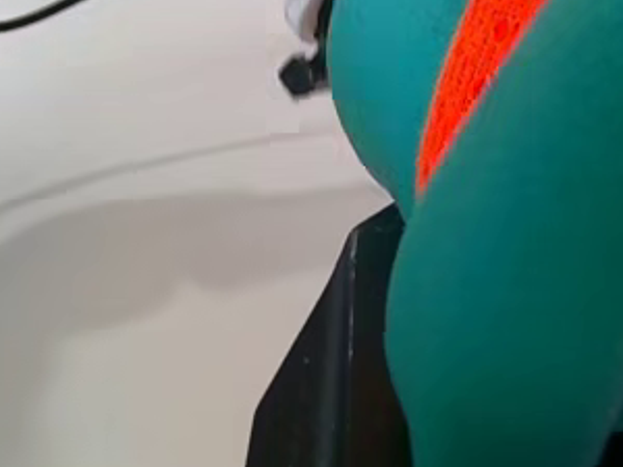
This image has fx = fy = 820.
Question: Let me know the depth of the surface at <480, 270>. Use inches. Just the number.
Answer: 2.2

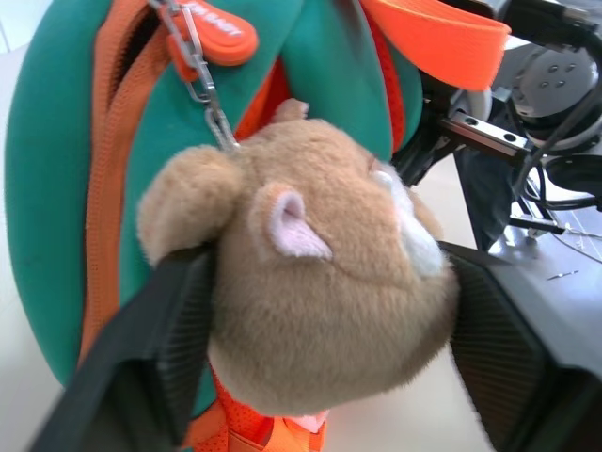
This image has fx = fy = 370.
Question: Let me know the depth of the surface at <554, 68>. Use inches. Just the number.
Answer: 9.9

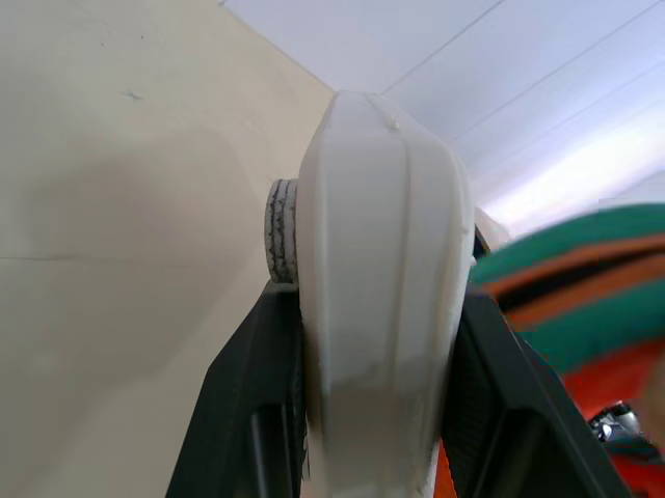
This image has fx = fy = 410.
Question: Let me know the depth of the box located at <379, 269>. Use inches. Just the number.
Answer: 2.5

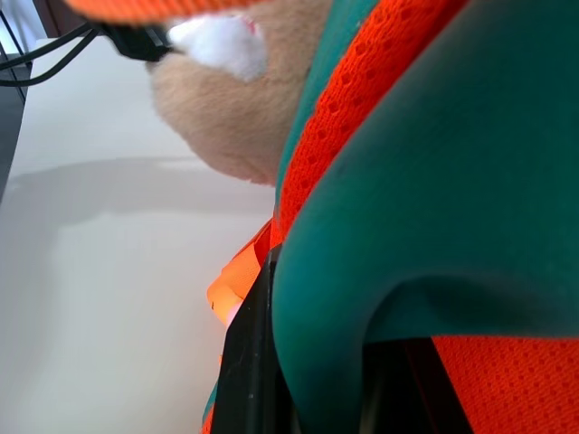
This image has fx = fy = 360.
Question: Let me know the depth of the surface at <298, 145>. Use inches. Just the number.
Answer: 2.7

